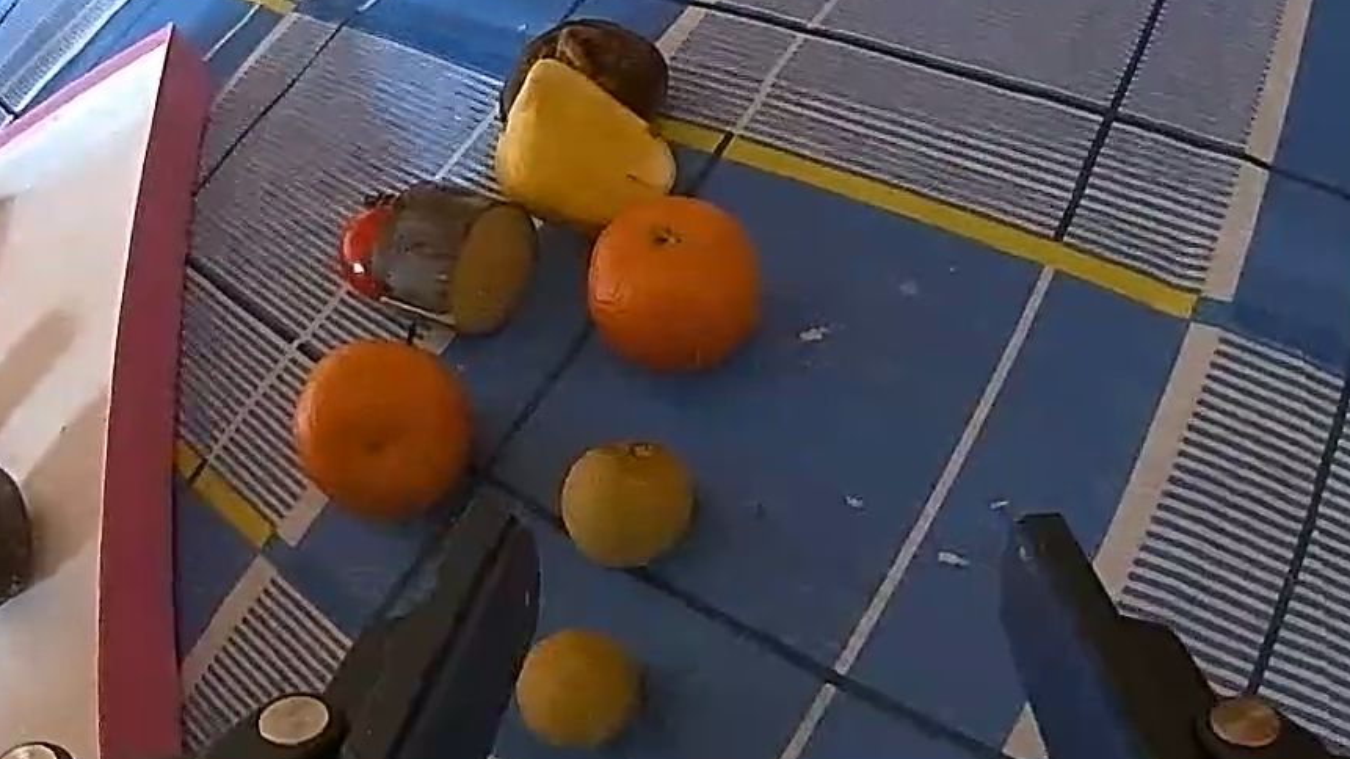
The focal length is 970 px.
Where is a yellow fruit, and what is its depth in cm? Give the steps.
Location: (626, 496)
Endpoints: (560, 504), (692, 504)
Span in the image = 692 - 560 = 132 px
Actual span: about 2.6 cm
Depth = focal length * actual span / span in the image = 970 * 2.6 / 132 = 19.1 cm
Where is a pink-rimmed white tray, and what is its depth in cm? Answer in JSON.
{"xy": [24, 290], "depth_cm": 28.9}
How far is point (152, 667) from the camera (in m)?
0.181
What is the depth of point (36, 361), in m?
0.265
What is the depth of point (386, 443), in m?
0.192
